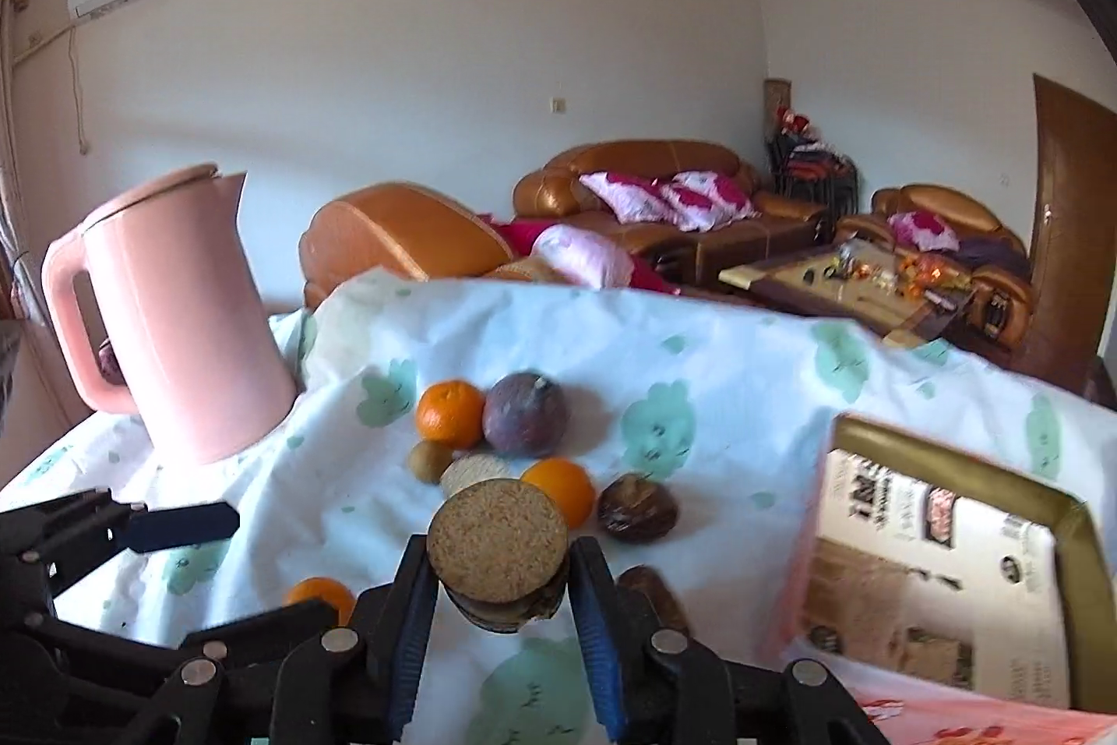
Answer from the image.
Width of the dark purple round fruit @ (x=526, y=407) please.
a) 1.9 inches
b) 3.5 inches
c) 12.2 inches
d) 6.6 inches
a
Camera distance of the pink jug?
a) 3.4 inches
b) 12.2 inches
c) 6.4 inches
b
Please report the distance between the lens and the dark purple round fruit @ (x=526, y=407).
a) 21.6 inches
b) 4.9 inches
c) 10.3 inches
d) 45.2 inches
c
